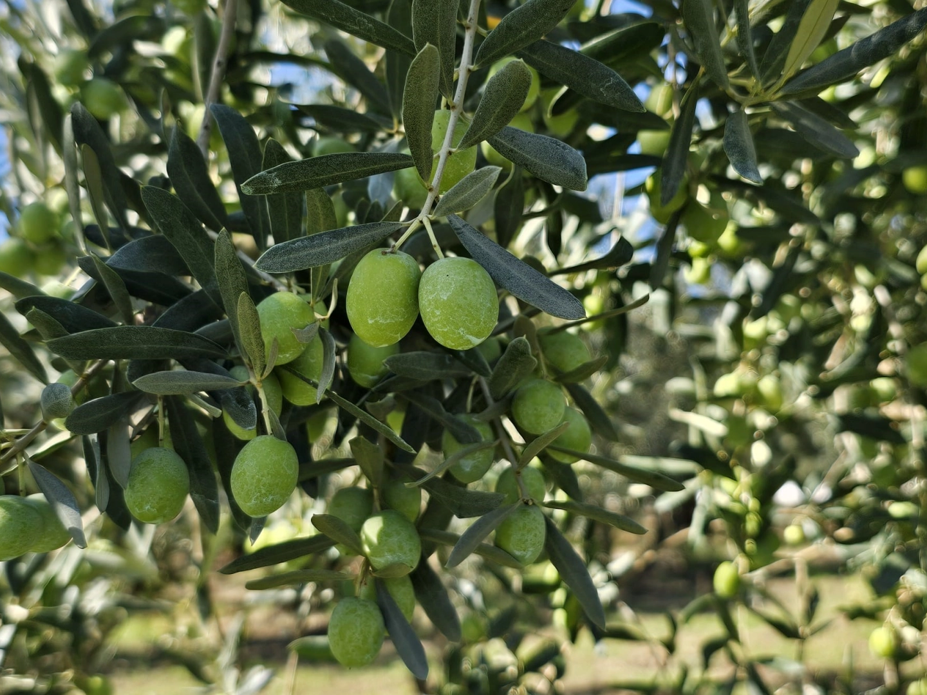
Prompt: 410 millimeters: is the olive leaf at x=324, y=171 farther than that from the camera?
Options: No | Yes
Response: No

Prompt: what's the real distance the narrow green leaf at x=132, y=344 to the unripe olive at x=383, y=296
Options: 179 millimeters | 86 millimeters
Response: 86 millimeters

Prompt: For this image, determine the depth of the unripe olive at x=383, y=296.
Options: 268 millimeters | 125 millimeters | 574 millimeters
Response: 268 millimeters

Prompt: Give me the range from the camera to the narrow green leaf at x=132, y=344.
Options: 170 millimeters | 298 millimeters | 912 millimeters | 521 millimeters
Response: 298 millimeters

Prompt: How far does the camera sit from the point at x=271, y=320?
Options: 1295 millimeters | 623 millimeters | 144 millimeters | 300 millimeters
Response: 300 millimeters

